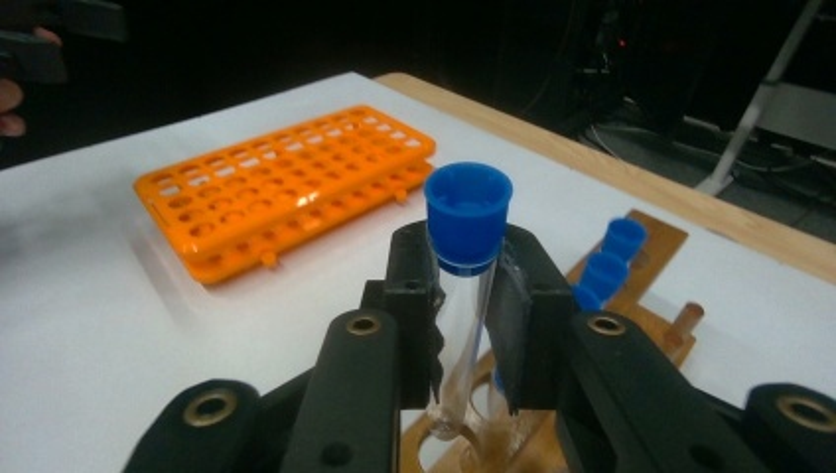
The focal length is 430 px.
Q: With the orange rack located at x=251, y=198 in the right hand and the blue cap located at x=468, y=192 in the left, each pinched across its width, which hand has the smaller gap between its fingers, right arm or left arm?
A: Left arm.
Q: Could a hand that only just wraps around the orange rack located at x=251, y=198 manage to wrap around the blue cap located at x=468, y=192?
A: Yes.
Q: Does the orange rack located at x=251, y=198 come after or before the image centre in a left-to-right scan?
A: Before.
